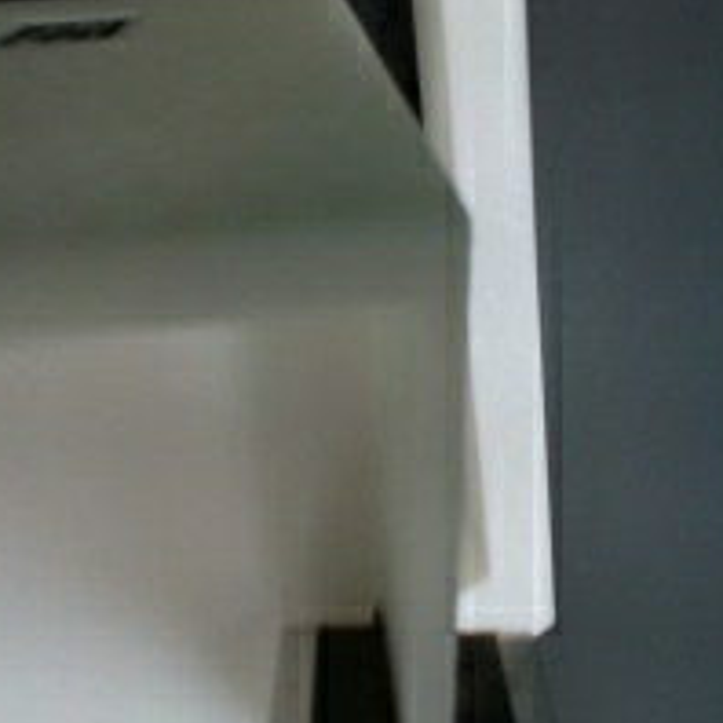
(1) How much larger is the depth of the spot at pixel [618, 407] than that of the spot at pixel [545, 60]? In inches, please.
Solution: 1.3
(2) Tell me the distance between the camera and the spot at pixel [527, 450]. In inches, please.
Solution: 6.8
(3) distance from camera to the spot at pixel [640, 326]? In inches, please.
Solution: 8.0
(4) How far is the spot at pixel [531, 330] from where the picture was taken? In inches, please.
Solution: 6.4
